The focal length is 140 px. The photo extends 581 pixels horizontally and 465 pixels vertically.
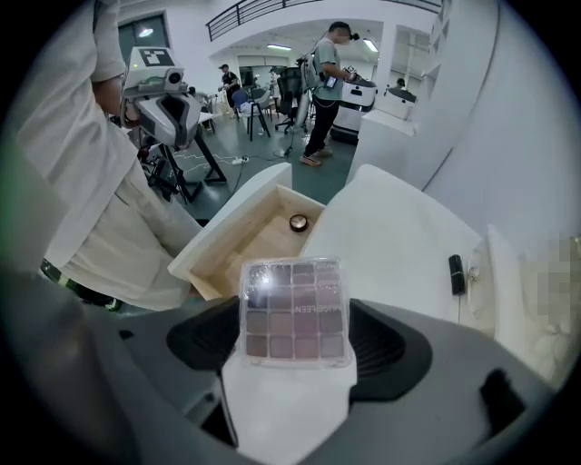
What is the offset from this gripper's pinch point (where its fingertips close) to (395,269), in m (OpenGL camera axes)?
(0.161, -0.003, -0.075)

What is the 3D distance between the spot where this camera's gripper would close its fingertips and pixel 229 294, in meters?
0.260

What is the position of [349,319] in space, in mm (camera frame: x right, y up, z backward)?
(36, -59, -81)

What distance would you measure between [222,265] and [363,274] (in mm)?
321

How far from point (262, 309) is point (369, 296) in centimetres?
14.9

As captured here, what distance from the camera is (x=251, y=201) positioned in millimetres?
317

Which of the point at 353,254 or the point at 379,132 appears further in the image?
the point at 379,132

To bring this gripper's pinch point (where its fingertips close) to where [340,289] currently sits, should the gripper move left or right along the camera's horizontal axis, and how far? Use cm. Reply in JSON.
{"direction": "right", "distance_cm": 3.9}

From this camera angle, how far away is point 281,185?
0.366 meters

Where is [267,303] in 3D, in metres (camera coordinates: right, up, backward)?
(-0.020, -0.049, -0.088)

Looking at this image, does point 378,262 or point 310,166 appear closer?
point 378,262

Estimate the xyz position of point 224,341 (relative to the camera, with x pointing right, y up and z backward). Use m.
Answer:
(-0.043, -0.065, -0.065)

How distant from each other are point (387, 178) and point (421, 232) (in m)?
0.164

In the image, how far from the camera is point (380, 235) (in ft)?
0.697

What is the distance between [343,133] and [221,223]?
2.471m

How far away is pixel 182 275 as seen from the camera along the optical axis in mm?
229

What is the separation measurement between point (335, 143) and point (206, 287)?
8.373 feet

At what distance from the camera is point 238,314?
8.3 centimetres

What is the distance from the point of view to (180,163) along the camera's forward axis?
1.847 meters

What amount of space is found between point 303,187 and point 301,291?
1.456 metres

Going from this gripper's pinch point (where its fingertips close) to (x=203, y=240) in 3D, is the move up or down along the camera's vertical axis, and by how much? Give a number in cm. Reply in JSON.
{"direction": "up", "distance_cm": 3.8}

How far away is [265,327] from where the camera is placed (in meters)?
0.084

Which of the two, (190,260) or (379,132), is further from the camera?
(379,132)

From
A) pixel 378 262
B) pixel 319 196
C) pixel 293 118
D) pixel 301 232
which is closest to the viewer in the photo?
pixel 378 262

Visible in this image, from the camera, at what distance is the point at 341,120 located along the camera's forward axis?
5.905 ft

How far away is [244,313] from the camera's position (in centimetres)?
8.5

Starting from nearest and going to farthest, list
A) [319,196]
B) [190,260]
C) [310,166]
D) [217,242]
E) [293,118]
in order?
[190,260] → [217,242] → [319,196] → [310,166] → [293,118]
